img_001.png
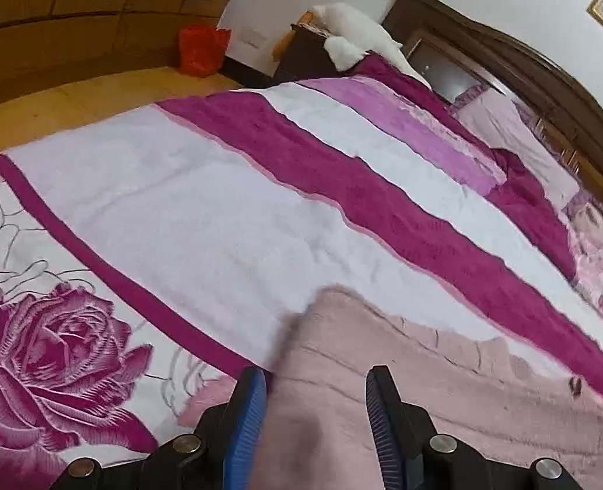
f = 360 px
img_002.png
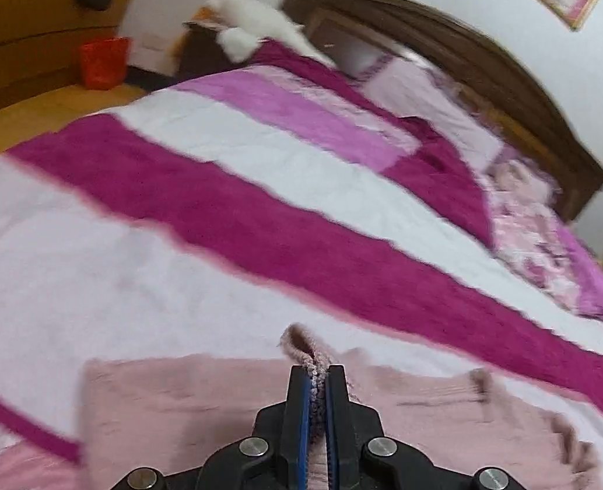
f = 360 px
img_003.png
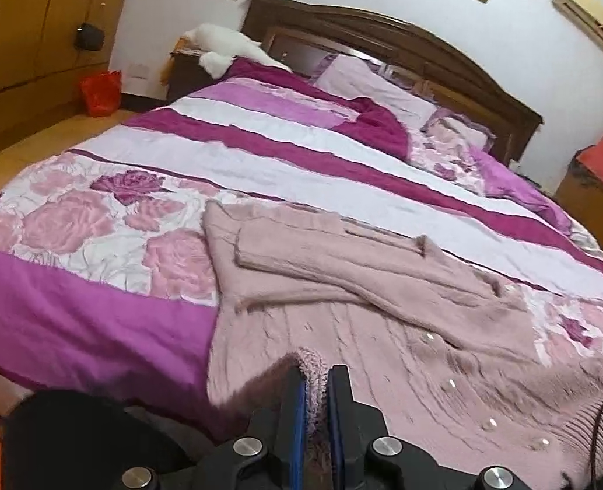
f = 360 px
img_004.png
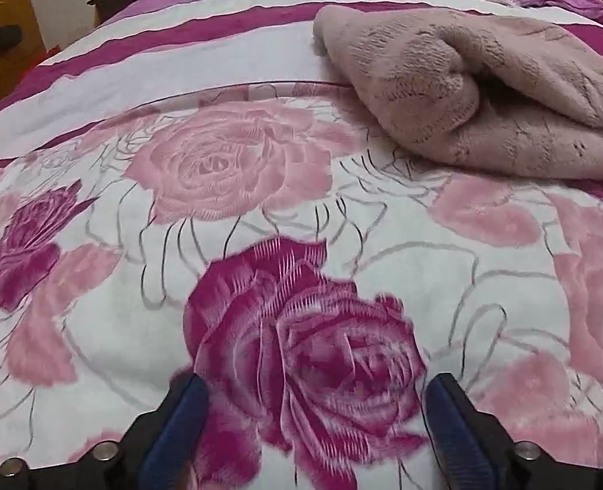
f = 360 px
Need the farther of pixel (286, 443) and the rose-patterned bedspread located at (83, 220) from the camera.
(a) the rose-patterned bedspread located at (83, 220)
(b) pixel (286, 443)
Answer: a
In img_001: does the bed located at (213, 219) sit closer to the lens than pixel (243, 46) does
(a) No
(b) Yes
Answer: b
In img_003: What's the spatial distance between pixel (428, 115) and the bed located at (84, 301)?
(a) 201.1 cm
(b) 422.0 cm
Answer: a
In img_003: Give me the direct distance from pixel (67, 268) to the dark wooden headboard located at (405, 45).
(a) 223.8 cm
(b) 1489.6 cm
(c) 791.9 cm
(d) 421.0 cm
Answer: a
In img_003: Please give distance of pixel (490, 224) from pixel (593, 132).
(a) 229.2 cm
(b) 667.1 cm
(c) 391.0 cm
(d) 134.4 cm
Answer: a
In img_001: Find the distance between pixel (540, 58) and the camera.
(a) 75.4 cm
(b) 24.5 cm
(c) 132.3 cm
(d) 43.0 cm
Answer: c
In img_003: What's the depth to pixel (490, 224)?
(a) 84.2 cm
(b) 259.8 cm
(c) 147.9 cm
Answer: a
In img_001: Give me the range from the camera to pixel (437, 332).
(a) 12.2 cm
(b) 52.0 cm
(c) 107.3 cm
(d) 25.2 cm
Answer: d
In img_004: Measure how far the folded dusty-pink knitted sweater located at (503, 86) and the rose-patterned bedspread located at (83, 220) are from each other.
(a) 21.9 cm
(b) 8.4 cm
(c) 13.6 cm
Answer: a
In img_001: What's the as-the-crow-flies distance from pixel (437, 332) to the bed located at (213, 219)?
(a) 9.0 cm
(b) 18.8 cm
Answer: b
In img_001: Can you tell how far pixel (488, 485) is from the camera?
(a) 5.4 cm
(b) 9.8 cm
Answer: a
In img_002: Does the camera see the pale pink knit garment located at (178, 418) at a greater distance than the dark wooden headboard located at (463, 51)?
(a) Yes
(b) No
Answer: b
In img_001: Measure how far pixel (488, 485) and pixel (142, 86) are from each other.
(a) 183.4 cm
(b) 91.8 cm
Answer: a
